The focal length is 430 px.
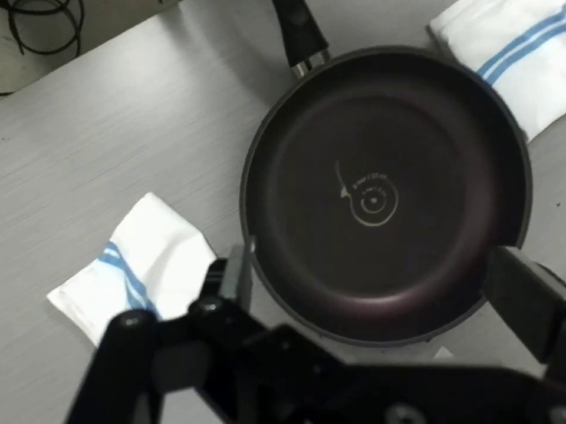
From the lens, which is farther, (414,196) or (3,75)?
(3,75)

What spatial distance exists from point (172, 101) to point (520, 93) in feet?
1.239

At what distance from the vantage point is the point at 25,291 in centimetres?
46.1

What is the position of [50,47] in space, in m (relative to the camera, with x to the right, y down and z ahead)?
(-0.677, -0.481, 1.273)

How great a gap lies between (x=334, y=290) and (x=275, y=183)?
14.0 centimetres

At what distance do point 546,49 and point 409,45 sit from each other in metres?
0.149

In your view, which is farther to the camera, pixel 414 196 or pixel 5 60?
pixel 5 60

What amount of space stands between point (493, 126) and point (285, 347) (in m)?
0.430

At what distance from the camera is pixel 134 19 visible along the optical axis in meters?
1.280

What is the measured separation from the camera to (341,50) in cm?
46.6

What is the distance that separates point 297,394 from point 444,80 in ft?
1.400

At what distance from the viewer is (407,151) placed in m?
0.486

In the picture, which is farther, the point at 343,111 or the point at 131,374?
the point at 343,111

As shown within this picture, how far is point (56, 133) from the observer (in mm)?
443

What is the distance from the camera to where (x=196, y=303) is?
11.5 cm

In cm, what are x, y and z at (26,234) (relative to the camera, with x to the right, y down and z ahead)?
(-26.6, 2.3, 45.2)

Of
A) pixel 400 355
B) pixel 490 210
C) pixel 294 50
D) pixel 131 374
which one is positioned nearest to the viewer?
pixel 131 374

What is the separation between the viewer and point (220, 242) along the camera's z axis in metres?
0.480

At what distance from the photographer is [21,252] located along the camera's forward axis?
1.490 ft

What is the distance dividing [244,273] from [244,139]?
34.4cm

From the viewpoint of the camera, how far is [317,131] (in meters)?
0.467

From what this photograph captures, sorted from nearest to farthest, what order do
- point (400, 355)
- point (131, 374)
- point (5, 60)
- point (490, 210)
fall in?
point (131, 374), point (490, 210), point (400, 355), point (5, 60)

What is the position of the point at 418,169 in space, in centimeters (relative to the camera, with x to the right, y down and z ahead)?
(15.4, -4.8, 49.0)
